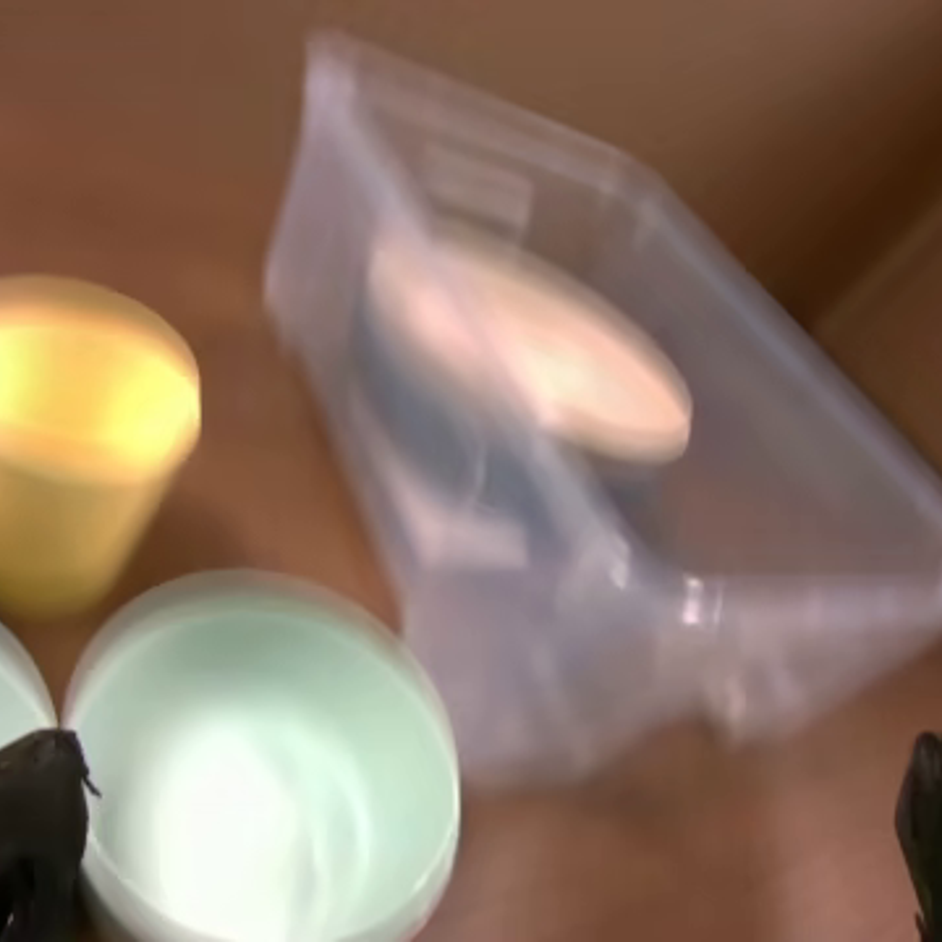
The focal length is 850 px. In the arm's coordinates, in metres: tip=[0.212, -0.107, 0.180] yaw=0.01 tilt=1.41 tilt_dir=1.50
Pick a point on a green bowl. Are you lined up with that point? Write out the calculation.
Green bowl: at (252, 710)
Going straight down, the gripper lands: below the picture
Gap right in the picture ≈ 0.000 m
Gap up in the picture ≈ 0.136 m
Picture right, in the arm's axes = (cos(yaw), sin(yaw)) = (cos(0.01), sin(0.01)) = (1.000, 0.010)
Picture up, in the arm's axes = (-sin(yaw), cos(yaw)) = (-0.010, 1.000)
Move = gap right × picture right + gap up × picture up = 0.000 × (1.000, 0.010) + 0.136 × (-0.010, 1.000) = (-0.001, 0.136) m
New position = tip + move = (0.212, -0.107) + (-0.001, 0.136) = (0.211, 0.029) m
Length of the move = √((-0.001)² + 0.136²) = 0.136 m
Lined up (within 0.02 m)? 0.136 ≥ 0.02, so no
